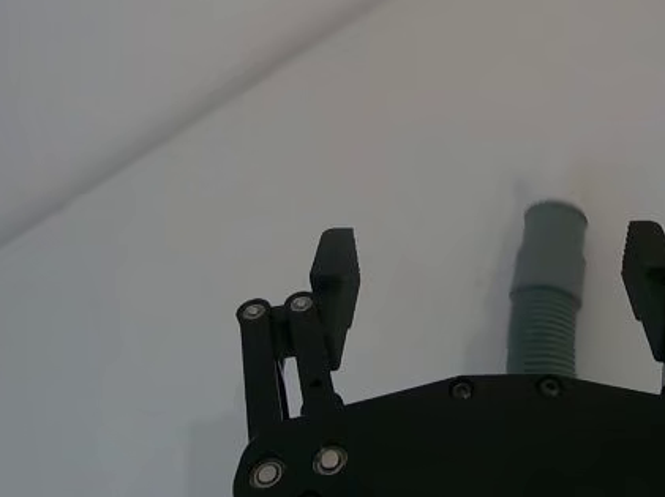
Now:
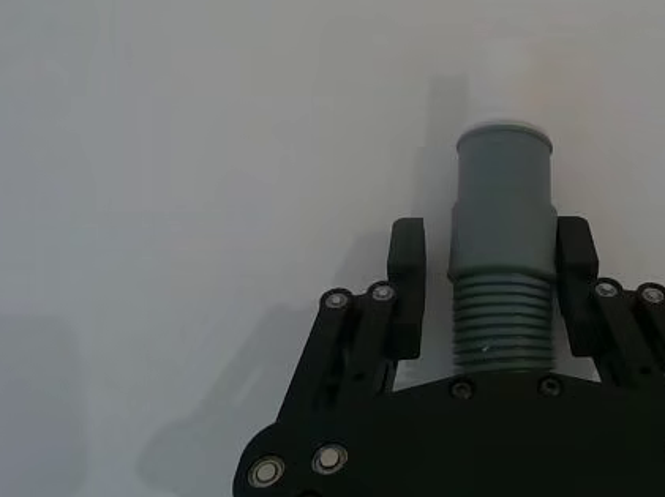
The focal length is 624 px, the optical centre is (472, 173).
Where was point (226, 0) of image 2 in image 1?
[368, 151]
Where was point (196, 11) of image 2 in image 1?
[350, 160]
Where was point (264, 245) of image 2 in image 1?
[389, 302]
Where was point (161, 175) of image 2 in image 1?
hidden
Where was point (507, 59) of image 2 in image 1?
[551, 170]
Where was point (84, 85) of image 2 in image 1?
[283, 211]
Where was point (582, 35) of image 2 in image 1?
[605, 149]
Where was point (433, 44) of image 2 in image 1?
[501, 166]
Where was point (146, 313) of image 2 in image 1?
hidden
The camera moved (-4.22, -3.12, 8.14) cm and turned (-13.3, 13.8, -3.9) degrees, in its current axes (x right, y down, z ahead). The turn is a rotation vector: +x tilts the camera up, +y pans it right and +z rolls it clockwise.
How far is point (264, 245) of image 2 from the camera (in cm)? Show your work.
Match in image 1: (389, 302)
Lens distortion: small
With the camera's turn undone = (389, 302) rotated by (13.3, -13.8, 3.9) degrees = (226, 147)
Shift in y = 147 - 245 = -98 px
Pixels from centre = 147 - 173 = -26 px
Depth = (focal length * move down - pixels from centre * move ahead) / shift = (624 * (-3.12) - (-26) * 8.14) / (-98) = (-1946.88 - (-211.64)) / (-98) = -1735.24 / (-98) = 17.7 cm
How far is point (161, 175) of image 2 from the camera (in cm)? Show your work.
Match in image 1: hidden, so can't triangulate
Estimated depth ~ 18.8 cm
